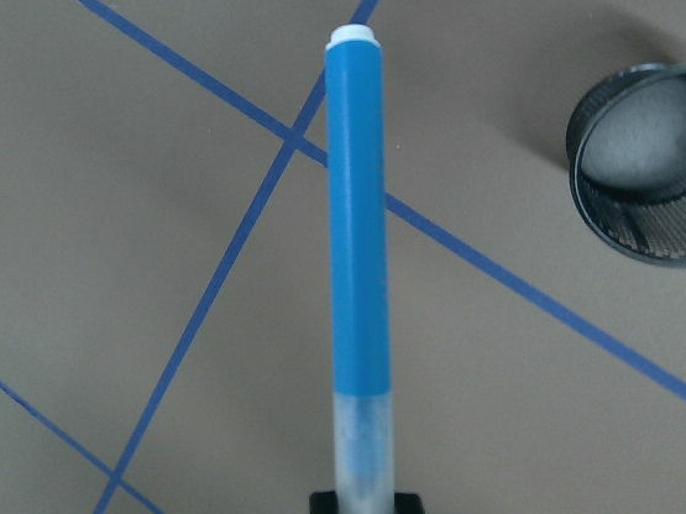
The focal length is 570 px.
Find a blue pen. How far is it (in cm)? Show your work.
Position in the image: (355, 78)
Endpoints: (331, 270), (384, 268)
Size in the image = sqrt((384 - 331)^2 + (270 - 268)^2) = 53 px
True size ≈ 1.3 cm
Distance from the camera = focal length * true size / size in the image = 570 * 1.3 / 53 = 14.0 cm
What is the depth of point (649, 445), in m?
0.374
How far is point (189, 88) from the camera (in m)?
0.419
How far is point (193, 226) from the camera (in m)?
0.452
